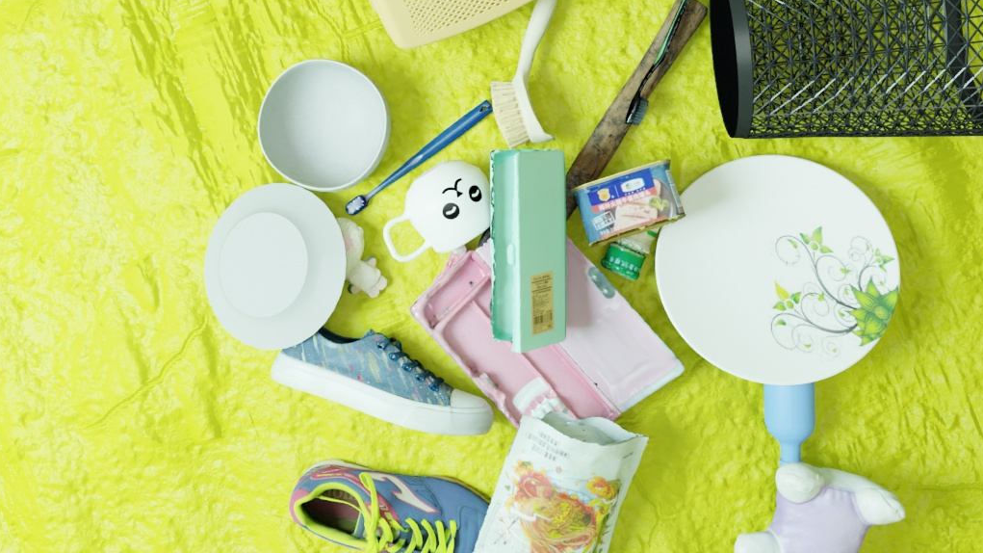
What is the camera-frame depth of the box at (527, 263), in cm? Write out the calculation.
Edges: (527, 149), (526, 352)
Actual size parallel to the image plane ≈ 18.9 cm
Size in pixels = sqrt((527 - 526)^2 + (352 - 149)^2) = 203 px
Focal length ≈ 880 px
Depth = focal length * actual size / size in pixels = 880 * 18.9 / 203 = 81.9 cm
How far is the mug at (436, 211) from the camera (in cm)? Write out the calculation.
Edges: (385, 223), (489, 223)
Actual size parallel to the image plane ≈ 10.5 cm
Size in pixels = 489 - 385 = 104 px
Depth = focal length * actual size / size in pixels = 880 * 10.5 / 104 = 88.8 cm
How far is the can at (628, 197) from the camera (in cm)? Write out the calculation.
Edges: (581, 218), (677, 189)
Actual size parallel to the image plane ≈ 9.7 cm
Size in pixels = sqrt((677 - 581)^2 + (218 - 189)^2) = 100 px
Depth = focal length * actual size / size in pixels = 880 * 9.7 / 100 = 85.4 cm
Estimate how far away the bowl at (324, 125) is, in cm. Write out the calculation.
Edges: (257, 126), (390, 126)
Actual size parallel to the image plane ≈ 13.7 cm
Size in pixels = 390 - 257 = 133 px
Depth = focal length * actual size / size in pixels = 880 * 13.7 / 133 = 90.6 cm
